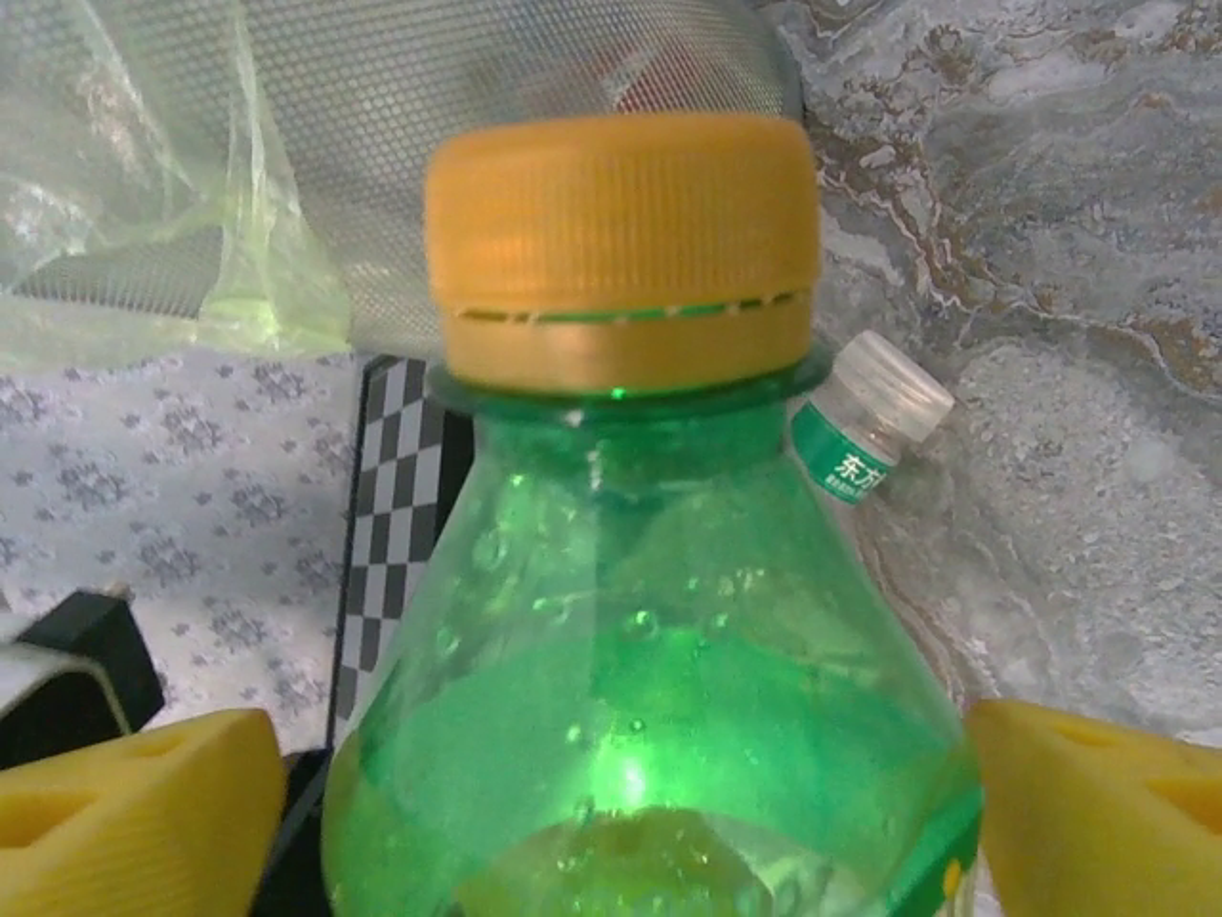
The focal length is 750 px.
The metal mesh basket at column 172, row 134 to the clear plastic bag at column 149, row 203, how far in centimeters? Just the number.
2.4
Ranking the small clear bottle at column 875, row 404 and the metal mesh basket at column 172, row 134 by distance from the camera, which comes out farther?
small clear bottle
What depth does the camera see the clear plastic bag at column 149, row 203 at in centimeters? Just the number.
20.8
